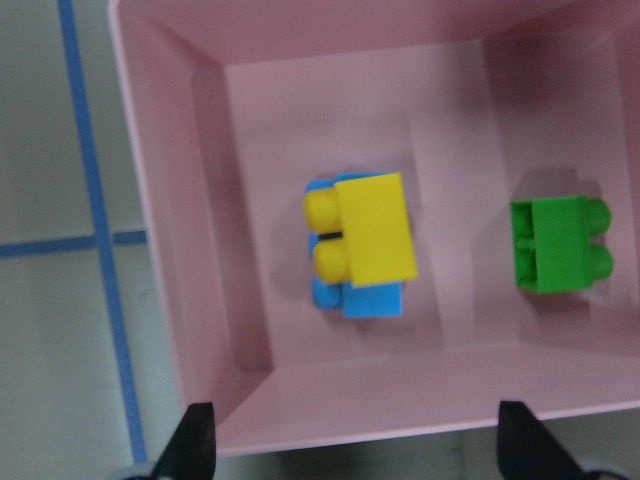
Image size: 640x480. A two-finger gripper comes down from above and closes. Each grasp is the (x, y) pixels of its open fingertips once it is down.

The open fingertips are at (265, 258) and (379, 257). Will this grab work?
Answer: No

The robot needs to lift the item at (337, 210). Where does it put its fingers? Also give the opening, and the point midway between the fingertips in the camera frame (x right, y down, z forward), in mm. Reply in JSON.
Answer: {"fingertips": [[293, 241], [416, 221]], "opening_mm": 80, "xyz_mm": [21, -7, 298]}

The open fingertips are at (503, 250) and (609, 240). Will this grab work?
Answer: Yes

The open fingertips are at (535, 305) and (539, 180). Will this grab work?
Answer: Yes

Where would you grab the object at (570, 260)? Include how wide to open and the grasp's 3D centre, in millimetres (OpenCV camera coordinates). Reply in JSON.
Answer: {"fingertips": [[502, 246], [609, 238]], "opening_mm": 78, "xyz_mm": [166, 0, 329]}

